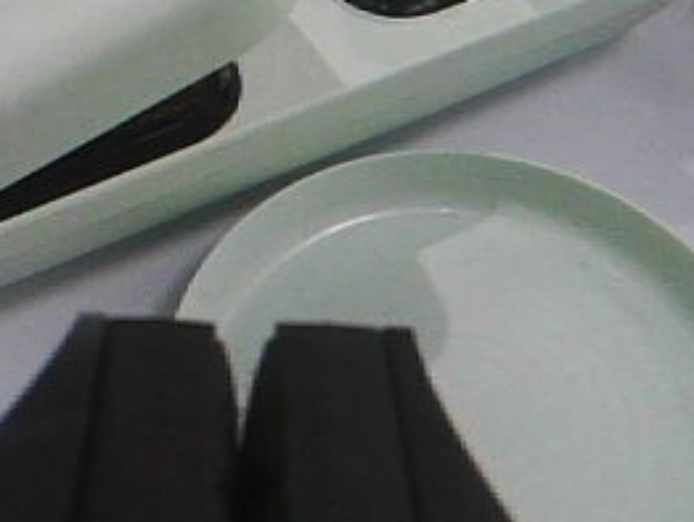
In terms of depth, which comes first from the camera: the spot at pixel (x=486, y=441) or the spot at pixel (x=70, y=107)?
Answer: the spot at pixel (x=70, y=107)
distance from camera to the spot at pixel (x=613, y=433)? [cm]
Answer: 40.8 centimetres
Compare the depth of the spot at pixel (x=56, y=332) and the spot at pixel (x=30, y=19); which is closer to the camera?
Answer: the spot at pixel (x=30, y=19)
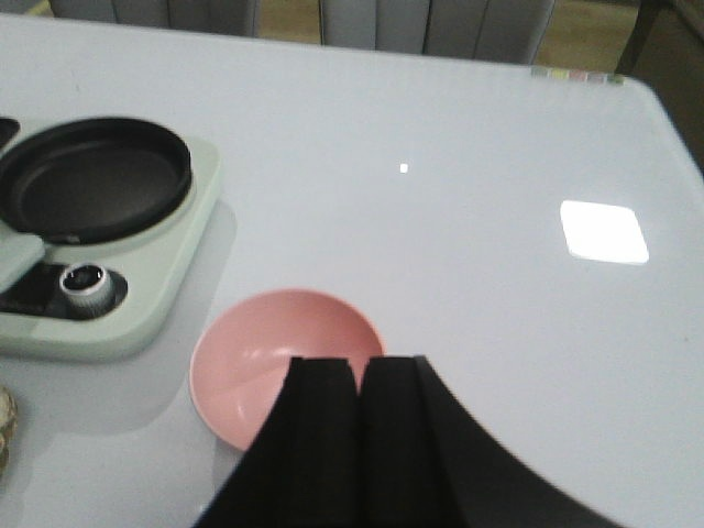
In terms of depth, which comes first from the camera: the spot at pixel (x=501, y=472) or the spot at pixel (x=220, y=348)?
Answer: the spot at pixel (x=501, y=472)
distance from camera to the spot at pixel (x=195, y=201)? [cm]
Answer: 48.2 centimetres
Compare the depth of the spot at pixel (x=268, y=264) and the spot at pixel (x=462, y=44); which is closer to the camera?
Answer: the spot at pixel (x=268, y=264)
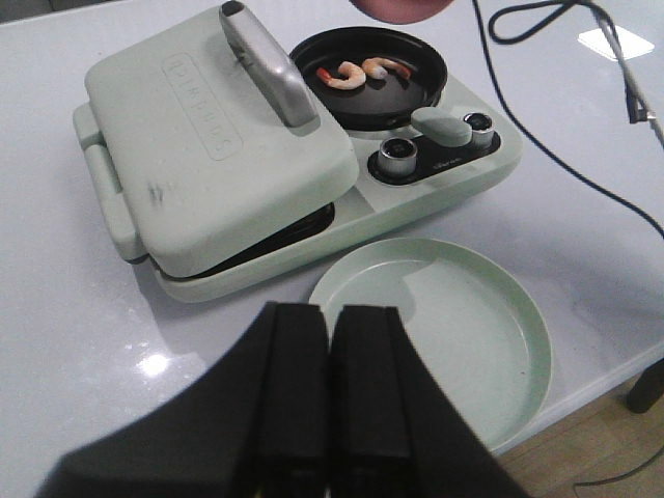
In terms of depth, which comes first from the camera: the spot at pixel (x=403, y=172) or the spot at pixel (x=98, y=43)?
Answer: the spot at pixel (x=403, y=172)
distance from camera to the spot at pixel (x=250, y=465)? [cm]
Answer: 7.1 centimetres
Compare the depth of the spot at pixel (x=564, y=185) and the spot at pixel (x=572, y=294); which is closer to the camera?
Answer: the spot at pixel (x=572, y=294)
